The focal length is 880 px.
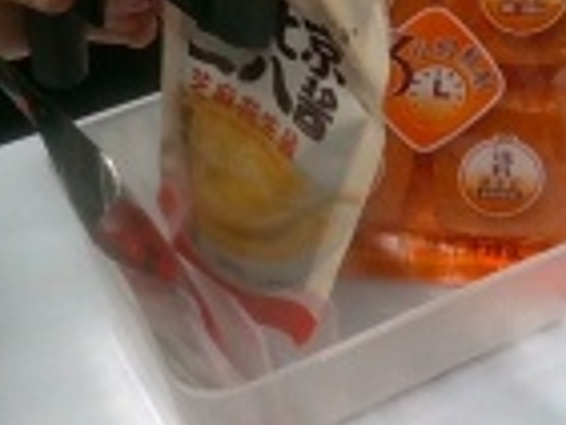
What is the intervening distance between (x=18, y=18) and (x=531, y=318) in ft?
0.799

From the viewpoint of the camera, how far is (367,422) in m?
0.346

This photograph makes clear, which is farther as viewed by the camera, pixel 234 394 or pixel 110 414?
pixel 110 414

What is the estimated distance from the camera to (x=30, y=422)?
36.1 cm

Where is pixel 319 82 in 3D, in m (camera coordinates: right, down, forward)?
(0.010, -0.038, 0.259)

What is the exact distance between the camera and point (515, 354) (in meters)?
0.368

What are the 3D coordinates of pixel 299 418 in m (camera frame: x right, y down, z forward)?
(0.006, 0.078, 0.325)

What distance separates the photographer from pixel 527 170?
0.385 m

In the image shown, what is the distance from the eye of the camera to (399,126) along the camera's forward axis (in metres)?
0.391

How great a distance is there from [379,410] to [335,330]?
1.92 inches

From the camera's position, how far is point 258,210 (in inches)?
11.65

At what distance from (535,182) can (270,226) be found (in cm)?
14.5

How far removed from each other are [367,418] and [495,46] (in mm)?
162

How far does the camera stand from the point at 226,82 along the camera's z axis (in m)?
0.281

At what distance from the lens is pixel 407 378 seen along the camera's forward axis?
347 millimetres

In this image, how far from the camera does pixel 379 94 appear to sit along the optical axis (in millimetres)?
243

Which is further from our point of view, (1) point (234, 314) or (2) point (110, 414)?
(2) point (110, 414)

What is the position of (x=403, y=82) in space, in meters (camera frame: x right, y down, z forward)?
(0.051, -0.055, 0.384)

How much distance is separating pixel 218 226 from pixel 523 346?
0.486 feet
